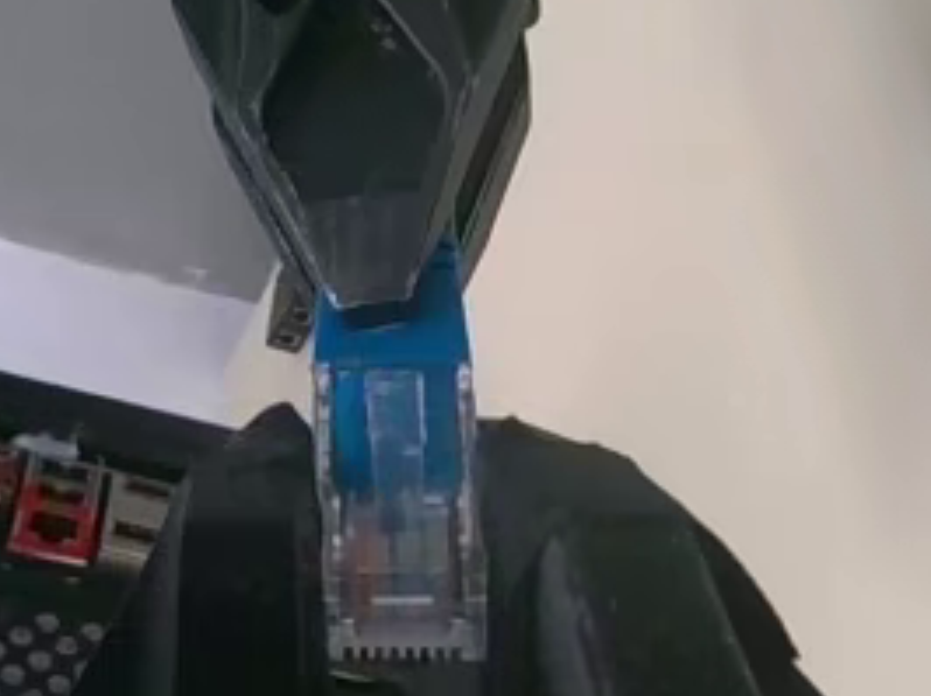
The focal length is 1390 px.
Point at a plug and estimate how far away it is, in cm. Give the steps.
Pixel: (397, 501)
Edge pixels: (391, 315), (407, 657)
Span in pixels = sqrt((407 - 391)^2 + (657 - 315)^2) = 342 px
Real span ≈ 2.3 cm
Depth = focal length * real span / span in pixels = 1390 * 2.3 / 342 = 9.3 cm
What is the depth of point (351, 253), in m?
0.095
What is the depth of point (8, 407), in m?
0.377
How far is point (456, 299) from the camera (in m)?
0.095
